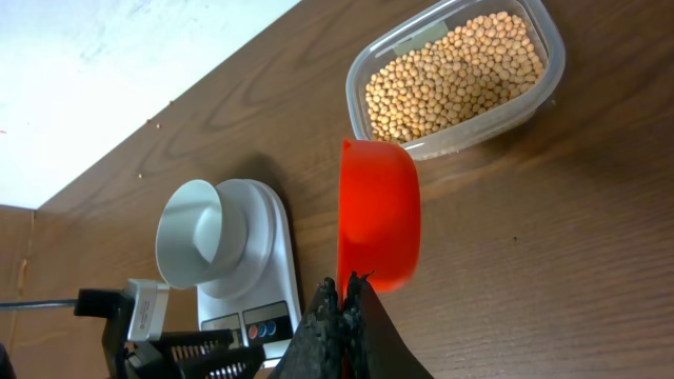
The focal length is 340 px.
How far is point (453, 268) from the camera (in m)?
0.293
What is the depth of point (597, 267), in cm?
23.9
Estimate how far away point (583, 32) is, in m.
0.279
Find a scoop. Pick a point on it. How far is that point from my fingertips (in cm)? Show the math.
Where the fingertips would meet: pixel (333, 313), depth ~ 9.5 cm
Scoop: pixel (379, 205), depth ~ 11.2 cm
Ahead = object depth - fingertip depth = 11.2 - 9.5 = 1.7 cm
Right of the fingertips ~ 1.5 cm
Down from the fingertips ~ -2.9 cm
Total distance = sqrt(ahead**2 + right**2 + down**2) = sqrt(1.7**2 + 1.5**2 + (-2.9)**2) = 3.7 cm
